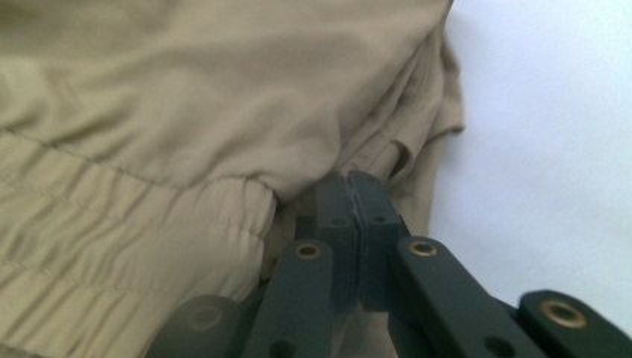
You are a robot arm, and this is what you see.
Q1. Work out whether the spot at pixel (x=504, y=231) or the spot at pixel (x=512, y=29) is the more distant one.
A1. the spot at pixel (x=512, y=29)

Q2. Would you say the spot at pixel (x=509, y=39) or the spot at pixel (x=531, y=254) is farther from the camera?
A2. the spot at pixel (x=509, y=39)

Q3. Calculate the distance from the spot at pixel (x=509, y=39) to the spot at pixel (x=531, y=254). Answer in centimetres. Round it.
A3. about 13 centimeters

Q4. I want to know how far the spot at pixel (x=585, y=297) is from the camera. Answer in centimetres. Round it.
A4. about 12 centimeters

